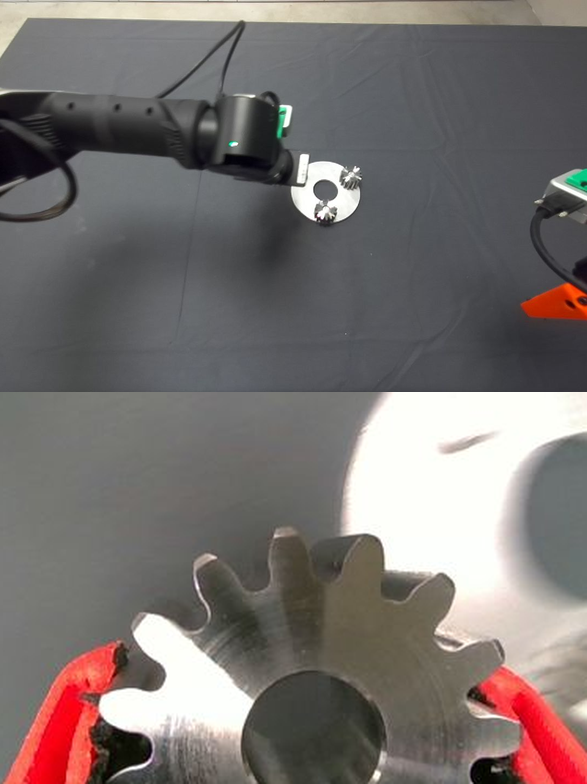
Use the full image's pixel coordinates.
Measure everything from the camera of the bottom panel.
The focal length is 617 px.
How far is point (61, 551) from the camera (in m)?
0.179
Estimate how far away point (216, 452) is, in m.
0.183
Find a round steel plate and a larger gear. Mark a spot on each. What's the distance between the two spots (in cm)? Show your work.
Round steel plate: pixel (455, 449), depth ~ 18.7 cm
Larger gear: pixel (320, 726), depth ~ 7.4 cm
Difference in the image plane ~ 7.5 cm
Depth difference = 18.7 - 7.4 = 11.3 cm
Total distance = sqrt(difference in the image plane**2 + depth difference**2) = sqrt(7.5**2 + 11.3**2) = 13.6 cm
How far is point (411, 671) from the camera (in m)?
0.073
